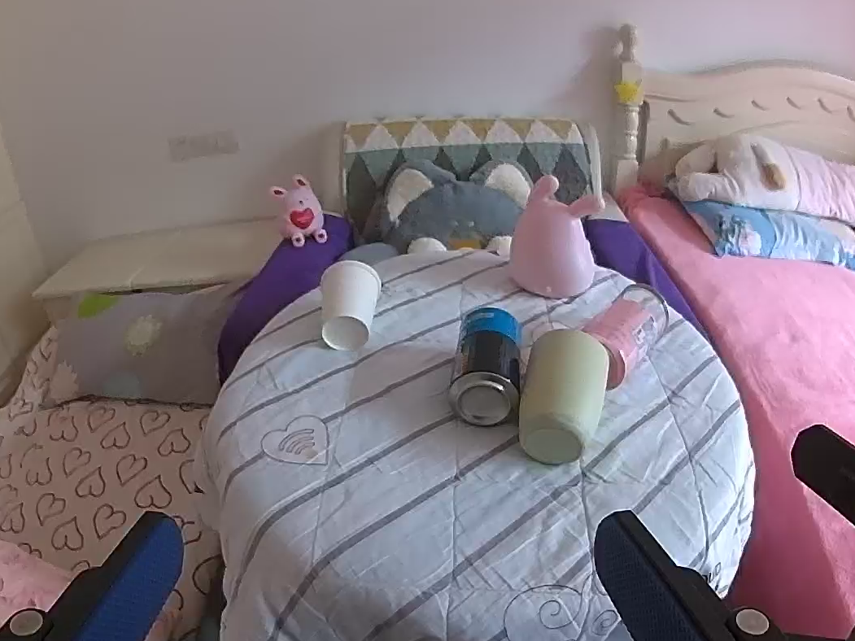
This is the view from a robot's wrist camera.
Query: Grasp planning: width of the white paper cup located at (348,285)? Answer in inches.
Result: about 2.3in
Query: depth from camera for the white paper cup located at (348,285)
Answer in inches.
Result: about 22.2in
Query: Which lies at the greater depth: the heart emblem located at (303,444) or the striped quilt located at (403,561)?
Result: the heart emblem
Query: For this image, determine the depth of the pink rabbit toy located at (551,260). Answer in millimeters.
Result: about 587mm
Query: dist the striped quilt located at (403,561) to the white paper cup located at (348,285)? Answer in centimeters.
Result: about 32.3cm
